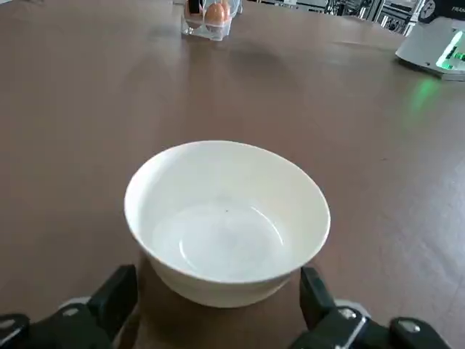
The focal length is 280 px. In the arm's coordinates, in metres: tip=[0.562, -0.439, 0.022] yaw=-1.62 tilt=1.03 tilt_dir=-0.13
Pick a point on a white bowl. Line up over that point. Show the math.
White bowl: pixel (224, 219)
Going straight down, the gripper lands at: (216, 284)
Error right in the picture ≈ 0.003 m
Error up in the picture ≈ 0.048 m
Picture right, in the arm's axes = (cos(yaw), sin(yaw)) = (cos(-1.62), sin(-1.62)) = (-0.049, -0.999)
Picture up, in the arm's axes = (-sin(yaw), cos(yaw)) = (0.999, -0.049)
Move = error right · picture right + error up · picture up = 0.003 · (-0.049, -0.999) + 0.048 · (0.999, -0.049) = (0.048, -0.005) m
Goal = tip + move = (0.562, -0.439) + (0.048, -0.005) = (0.610, -0.444) m
Distance to move = √(0.048² + (-0.005)²) = 0.048 m
Lined up already (within 0.02 m)? 0.048 ≥ 0.02, so no
